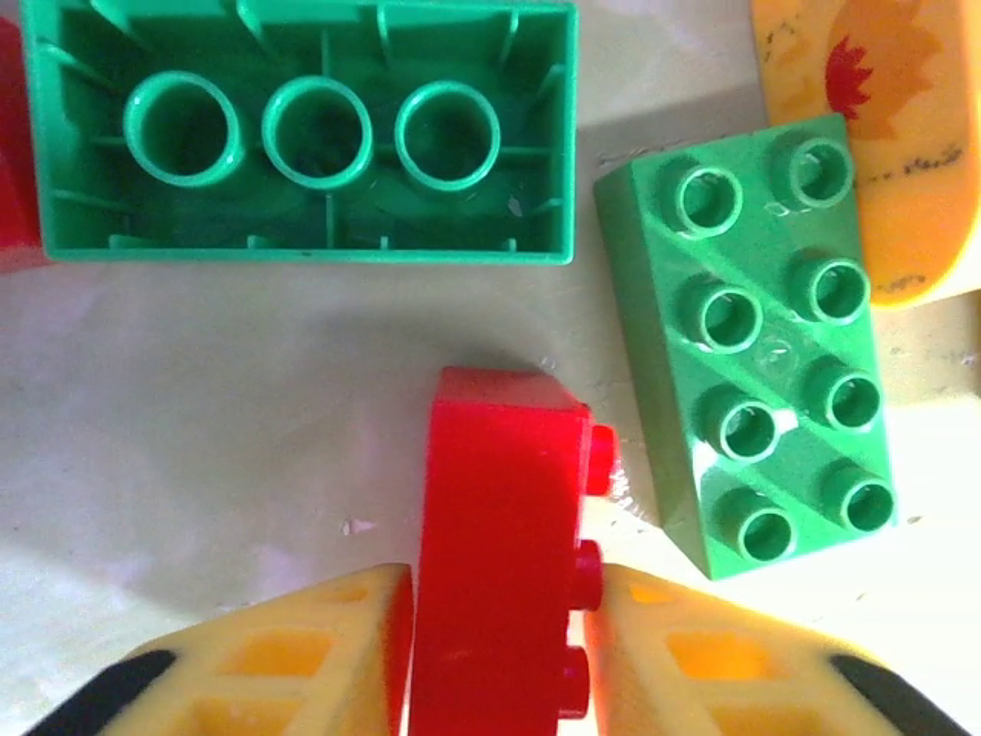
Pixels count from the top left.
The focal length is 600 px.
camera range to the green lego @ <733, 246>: 8.4 cm
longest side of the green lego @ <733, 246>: 6.2 cm
